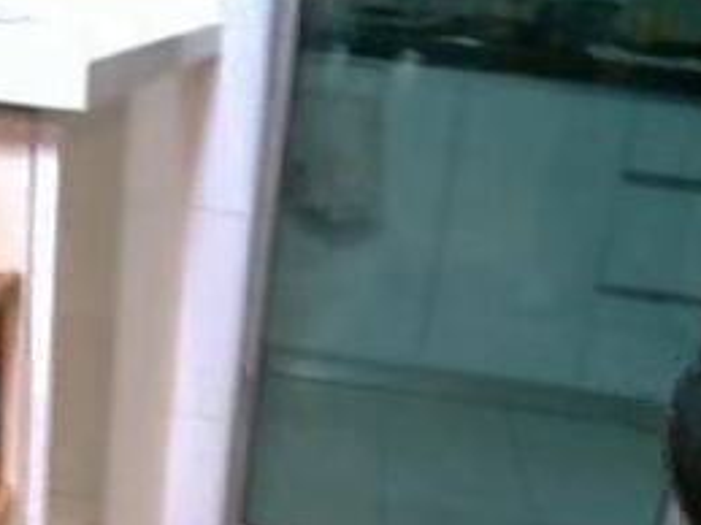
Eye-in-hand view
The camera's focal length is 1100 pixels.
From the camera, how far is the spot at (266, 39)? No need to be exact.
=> 127 cm.
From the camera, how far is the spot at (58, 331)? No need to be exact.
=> 84 cm.
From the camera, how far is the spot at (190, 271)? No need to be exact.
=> 132 cm.
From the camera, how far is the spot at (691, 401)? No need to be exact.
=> 10 cm.
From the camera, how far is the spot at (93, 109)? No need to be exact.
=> 79 cm.
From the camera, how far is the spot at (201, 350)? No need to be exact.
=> 135 cm.
